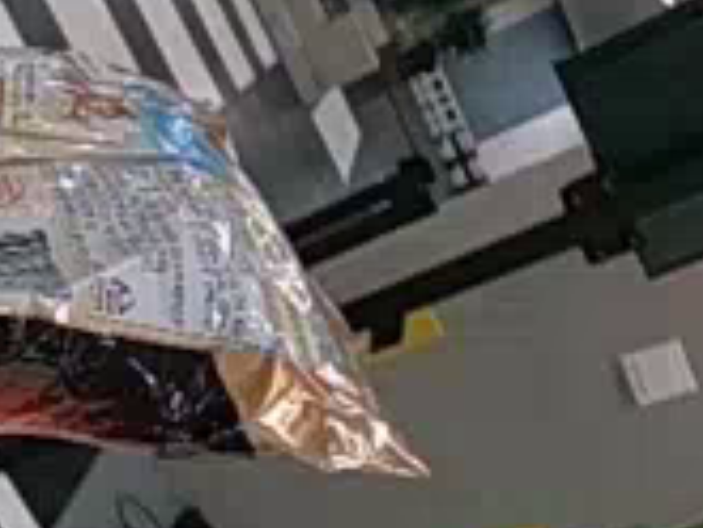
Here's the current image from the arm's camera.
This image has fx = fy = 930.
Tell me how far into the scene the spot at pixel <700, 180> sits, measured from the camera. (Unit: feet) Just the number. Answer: 4.1
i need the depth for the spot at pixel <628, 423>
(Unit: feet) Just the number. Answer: 7.1
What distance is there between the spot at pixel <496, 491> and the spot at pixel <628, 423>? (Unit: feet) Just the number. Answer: 1.1
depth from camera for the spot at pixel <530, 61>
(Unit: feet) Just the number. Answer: 48.6
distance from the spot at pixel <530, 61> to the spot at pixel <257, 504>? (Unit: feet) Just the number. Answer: 43.7
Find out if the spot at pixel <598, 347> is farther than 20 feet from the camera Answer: no
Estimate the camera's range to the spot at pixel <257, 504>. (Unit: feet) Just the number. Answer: 7.6
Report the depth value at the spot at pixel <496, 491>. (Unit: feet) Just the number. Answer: 7.4
